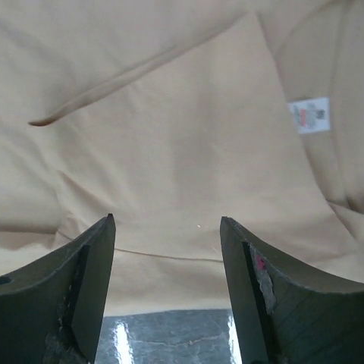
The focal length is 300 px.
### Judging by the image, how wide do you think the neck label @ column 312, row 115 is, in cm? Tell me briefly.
About 2.6 centimeters, judging by the image.

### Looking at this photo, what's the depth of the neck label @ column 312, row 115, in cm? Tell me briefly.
22.2 centimeters or so.

